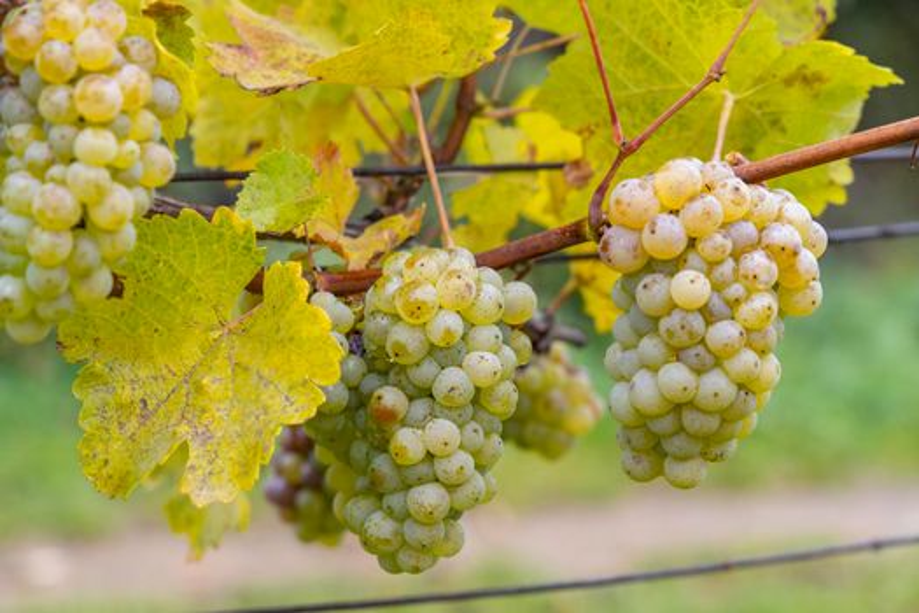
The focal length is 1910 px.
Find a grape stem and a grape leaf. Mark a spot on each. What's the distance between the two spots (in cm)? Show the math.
Grape stem: pixel (431, 167), depth ≈ 72.5 cm
Grape leaf: pixel (196, 359), depth ≈ 65.2 cm
Offset in the image plane ≈ 10.6 cm
Depth offset = 72.5 − 65.2 = 7.3 cm
Distance = √(offset in the image plane² + depth offset²) = √(10.6² + 7.3²) = 12.9 cm
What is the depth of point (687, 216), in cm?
62.8
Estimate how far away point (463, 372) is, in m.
0.651
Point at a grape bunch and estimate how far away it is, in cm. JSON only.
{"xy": [701, 310], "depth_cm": 63.5}
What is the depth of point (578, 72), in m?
0.789
